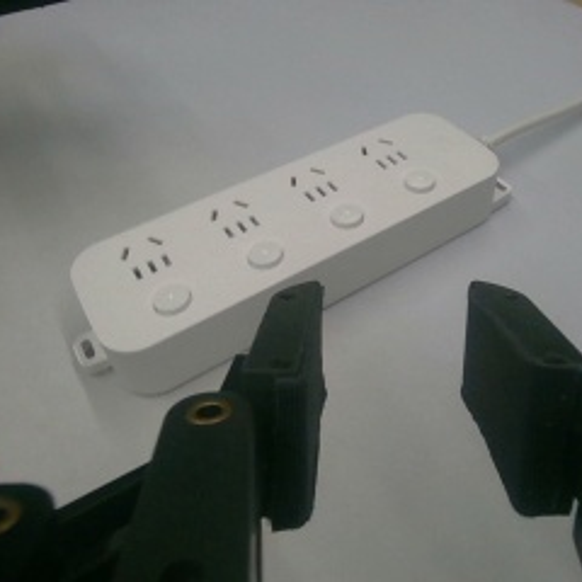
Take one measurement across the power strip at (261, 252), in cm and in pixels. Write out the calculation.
Actual size ~ 21.6 cm
Edge pixels: (75, 345), (481, 143)
Apparent size = sqrt((481 - 75)**2 + (345 - 143)**2) = 453 px
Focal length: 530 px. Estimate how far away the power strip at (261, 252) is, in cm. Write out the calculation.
Depth = focal length * actual size / apparent size = 530 * 21.6 / 453 = 25.3 cm
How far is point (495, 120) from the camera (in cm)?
33.9
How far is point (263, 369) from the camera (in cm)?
7.6
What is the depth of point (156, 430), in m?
0.208
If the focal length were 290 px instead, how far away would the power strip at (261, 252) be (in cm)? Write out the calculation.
Depth = focal length * actual size / apparent size = 290 * 21.6 / 453 = 13.8 cm
